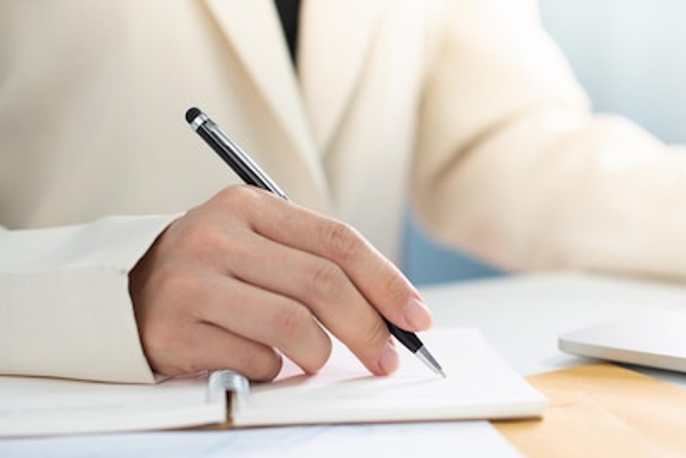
Taking its longest dimension, the pen at (270, 185) measures about 13 cm.
